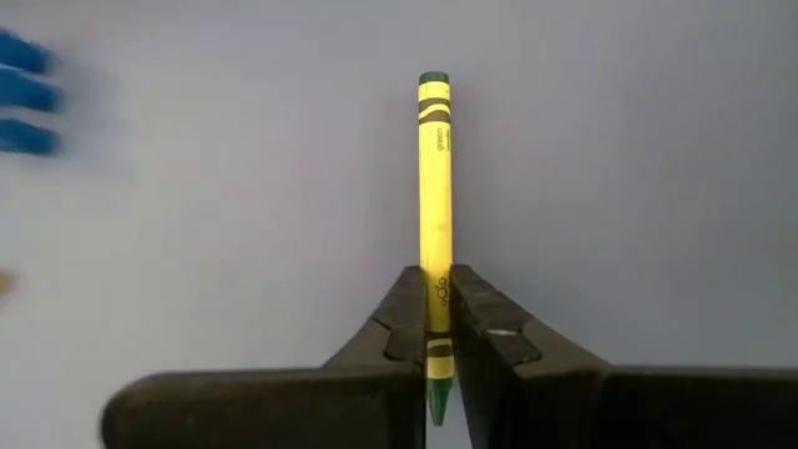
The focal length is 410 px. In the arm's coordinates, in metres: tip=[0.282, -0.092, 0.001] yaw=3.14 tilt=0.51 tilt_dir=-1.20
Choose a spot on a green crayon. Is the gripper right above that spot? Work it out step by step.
Green crayon: pixel (434, 213)
Going straight down, the gripper lands at: (440, 293)
Offset right in the picture ≈ 0.000 m
Offset up in the picture ≈ 0.021 m
Picture right, in the arm's axes = (cos(yaw), sin(yaw)) = (cos(3.14), sin(3.14)) = (-1.000, 0.002)
Picture up, in the arm's axes = (-sin(yaw), cos(yaw)) = (-0.002, -1.000)
Move = offset right × picture right + offset up × picture up = 0.000 × (-1.000, 0.002) + 0.021 × (-0.002, -1.000) = (0.000, -0.021) m
Goal = tip + move = (0.282, -0.092) + (0.000, -0.021) = (0.282, -0.113) m
Distance to move = √(0.000² + (-0.021)²) = 0.021 m
Lined up (within 0.02 m)? 0.021 ≥ 0.02, so no
